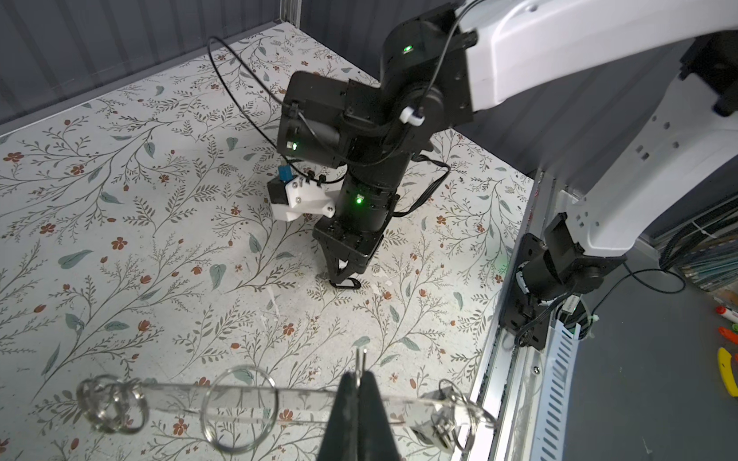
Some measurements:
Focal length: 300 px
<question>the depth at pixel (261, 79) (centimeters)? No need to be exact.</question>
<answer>60 centimeters</answer>
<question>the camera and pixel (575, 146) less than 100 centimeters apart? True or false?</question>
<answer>True</answer>
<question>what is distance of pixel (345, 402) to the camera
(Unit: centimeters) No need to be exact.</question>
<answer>8 centimeters</answer>
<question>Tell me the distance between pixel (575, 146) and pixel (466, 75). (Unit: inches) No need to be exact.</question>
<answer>22 inches</answer>
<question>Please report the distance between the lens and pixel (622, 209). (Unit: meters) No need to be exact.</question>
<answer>0.33 meters</answer>
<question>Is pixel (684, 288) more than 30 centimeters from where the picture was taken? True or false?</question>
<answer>True</answer>
